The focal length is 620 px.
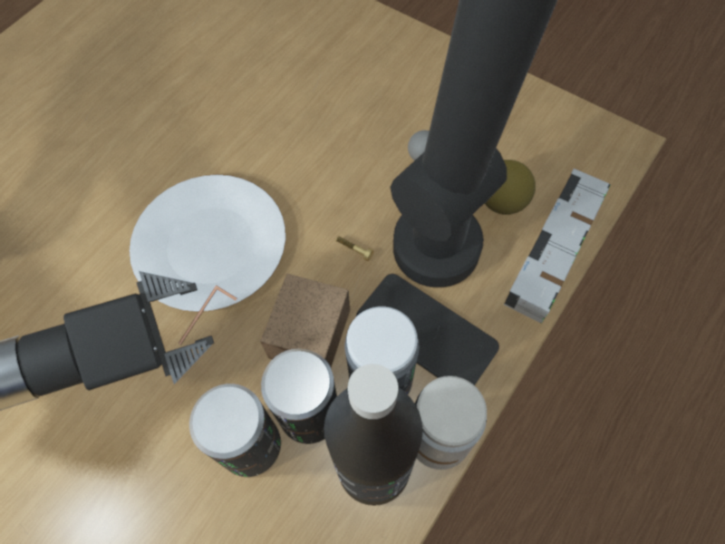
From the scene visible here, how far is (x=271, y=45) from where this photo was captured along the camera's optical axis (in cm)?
90.8

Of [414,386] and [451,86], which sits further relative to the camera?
[414,386]

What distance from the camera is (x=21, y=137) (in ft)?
2.76

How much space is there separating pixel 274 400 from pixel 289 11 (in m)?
0.64

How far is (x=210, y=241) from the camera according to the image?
2.494ft

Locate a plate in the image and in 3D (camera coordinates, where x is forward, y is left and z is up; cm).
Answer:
[209,239], at (76.1, 18.8, 4.0)

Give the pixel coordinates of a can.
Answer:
(299, 393)

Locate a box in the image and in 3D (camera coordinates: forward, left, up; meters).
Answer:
[306, 318], at (0.654, 0.059, -0.049)

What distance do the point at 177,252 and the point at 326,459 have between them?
1.012 feet

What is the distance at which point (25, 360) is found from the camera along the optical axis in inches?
19.73

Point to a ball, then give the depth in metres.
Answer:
(514, 189), 0.720 metres

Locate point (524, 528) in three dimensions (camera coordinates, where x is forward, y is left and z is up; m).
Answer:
(1.214, -0.317, -0.502)

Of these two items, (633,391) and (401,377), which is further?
(633,391)

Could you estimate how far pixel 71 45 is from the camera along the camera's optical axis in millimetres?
916

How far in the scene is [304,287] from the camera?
2.199 ft

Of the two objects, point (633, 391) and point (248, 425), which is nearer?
point (248, 425)

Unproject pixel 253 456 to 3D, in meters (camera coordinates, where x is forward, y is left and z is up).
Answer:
(0.565, 0.100, -0.168)

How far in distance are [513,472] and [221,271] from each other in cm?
81.3

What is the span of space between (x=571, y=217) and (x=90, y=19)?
0.76 metres

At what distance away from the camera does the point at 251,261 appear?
0.74 metres

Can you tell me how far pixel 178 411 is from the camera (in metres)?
0.67
